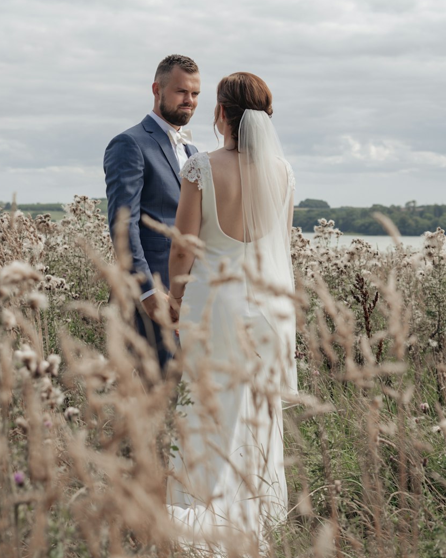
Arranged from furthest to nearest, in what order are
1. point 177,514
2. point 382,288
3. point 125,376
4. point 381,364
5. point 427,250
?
point 427,250
point 381,364
point 177,514
point 382,288
point 125,376

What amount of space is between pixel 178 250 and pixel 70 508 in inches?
94.6

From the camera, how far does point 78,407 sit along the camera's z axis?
385cm

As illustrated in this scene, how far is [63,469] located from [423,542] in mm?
1562

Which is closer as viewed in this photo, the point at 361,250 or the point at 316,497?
the point at 316,497

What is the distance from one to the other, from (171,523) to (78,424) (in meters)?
2.69

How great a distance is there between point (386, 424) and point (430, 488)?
1.53 ft

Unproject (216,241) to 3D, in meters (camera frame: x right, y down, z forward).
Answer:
(-0.04, -0.23, 3.90)

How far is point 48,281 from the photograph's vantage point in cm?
460

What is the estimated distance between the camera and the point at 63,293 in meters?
5.63

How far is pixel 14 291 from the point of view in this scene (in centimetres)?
331

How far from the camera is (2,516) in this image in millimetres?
1536

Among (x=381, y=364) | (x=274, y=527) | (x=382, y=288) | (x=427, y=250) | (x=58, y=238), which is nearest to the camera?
(x=382, y=288)

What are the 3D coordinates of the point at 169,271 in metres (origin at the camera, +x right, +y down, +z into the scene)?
(-0.32, -0.04, 3.94)

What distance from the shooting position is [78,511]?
1583mm

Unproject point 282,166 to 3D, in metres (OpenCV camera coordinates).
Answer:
(0.38, -0.72, 4.12)

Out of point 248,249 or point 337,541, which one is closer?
point 337,541

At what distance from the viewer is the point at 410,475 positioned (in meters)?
3.91

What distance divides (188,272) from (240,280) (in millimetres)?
2519

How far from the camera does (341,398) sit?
4.70 metres

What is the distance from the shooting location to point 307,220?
24.1 ft

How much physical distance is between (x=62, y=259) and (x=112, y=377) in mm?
6284

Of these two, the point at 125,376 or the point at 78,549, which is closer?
the point at 125,376
